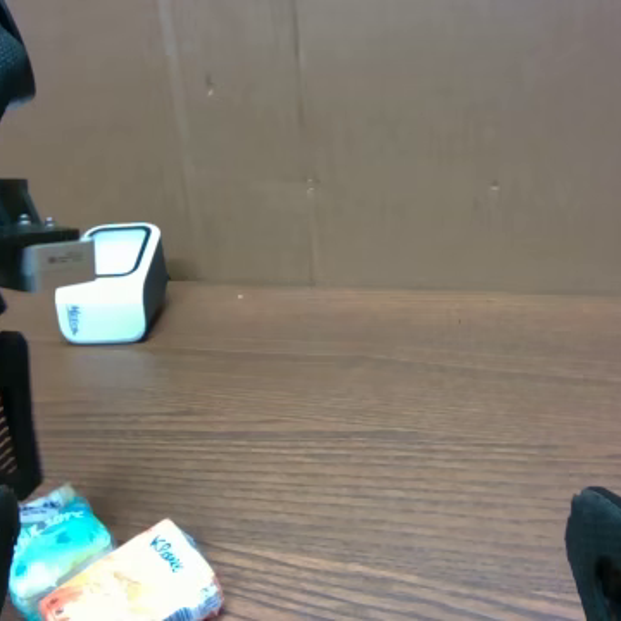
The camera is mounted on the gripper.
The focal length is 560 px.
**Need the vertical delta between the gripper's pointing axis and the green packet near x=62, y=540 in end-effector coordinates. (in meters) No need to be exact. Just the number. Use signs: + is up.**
-0.16

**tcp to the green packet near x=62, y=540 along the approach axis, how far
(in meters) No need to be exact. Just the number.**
0.14

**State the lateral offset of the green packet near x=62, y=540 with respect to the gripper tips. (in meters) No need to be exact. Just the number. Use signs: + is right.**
-0.13

